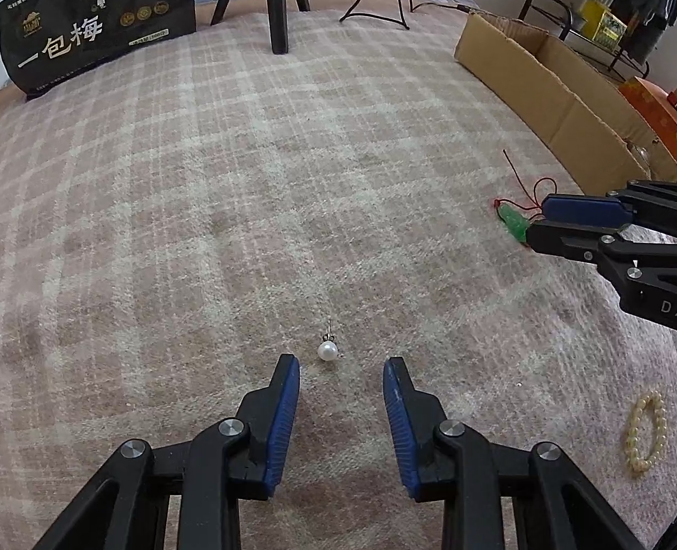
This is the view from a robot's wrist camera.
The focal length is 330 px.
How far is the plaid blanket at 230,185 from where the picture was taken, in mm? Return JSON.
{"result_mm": 175}
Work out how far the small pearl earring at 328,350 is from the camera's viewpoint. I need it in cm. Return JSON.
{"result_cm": 13.8}
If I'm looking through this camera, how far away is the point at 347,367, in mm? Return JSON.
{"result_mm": 139}
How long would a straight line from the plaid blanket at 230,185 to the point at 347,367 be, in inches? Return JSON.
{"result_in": 4.6}
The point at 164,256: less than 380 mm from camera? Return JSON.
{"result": true}
